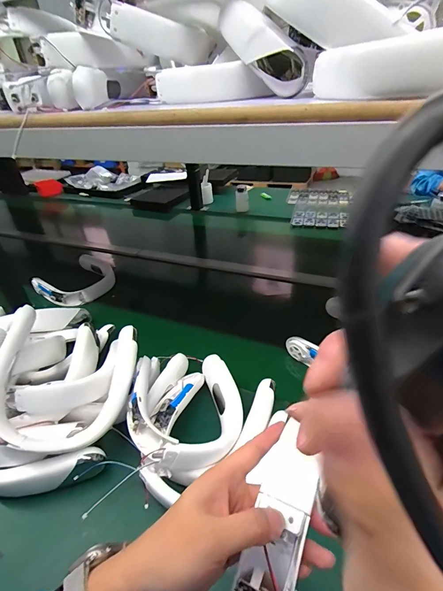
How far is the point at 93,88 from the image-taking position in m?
0.44

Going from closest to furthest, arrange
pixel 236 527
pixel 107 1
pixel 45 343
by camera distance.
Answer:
pixel 236 527 → pixel 107 1 → pixel 45 343

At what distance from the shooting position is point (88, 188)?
71.57 inches

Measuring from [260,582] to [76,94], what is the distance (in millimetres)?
577

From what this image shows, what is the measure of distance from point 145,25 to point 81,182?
1579mm

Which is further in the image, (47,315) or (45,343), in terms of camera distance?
(47,315)

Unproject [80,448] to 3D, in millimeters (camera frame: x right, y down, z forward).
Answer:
(-205, 223, 451)

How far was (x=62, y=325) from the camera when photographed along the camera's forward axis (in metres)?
0.71

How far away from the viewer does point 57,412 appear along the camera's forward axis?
483mm

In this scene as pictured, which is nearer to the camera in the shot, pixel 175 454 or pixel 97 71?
pixel 175 454

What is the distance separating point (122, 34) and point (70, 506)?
2.178 ft

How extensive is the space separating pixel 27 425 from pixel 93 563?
301mm

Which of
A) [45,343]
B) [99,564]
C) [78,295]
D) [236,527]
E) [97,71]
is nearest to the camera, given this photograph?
[236,527]

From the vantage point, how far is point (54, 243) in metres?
1.47

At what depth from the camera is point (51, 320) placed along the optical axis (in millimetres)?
694

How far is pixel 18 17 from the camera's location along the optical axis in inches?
18.94

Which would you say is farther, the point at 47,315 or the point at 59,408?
the point at 47,315

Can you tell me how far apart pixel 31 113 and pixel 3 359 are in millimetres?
357

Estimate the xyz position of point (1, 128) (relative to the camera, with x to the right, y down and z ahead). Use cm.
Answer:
(-33.1, -25.0, 46.5)

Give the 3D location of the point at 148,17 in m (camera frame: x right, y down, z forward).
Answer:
(-0.101, -0.383, 0.428)

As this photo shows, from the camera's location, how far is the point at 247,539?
21.2 centimetres

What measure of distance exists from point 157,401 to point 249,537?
329mm

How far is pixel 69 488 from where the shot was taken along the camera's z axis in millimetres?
455
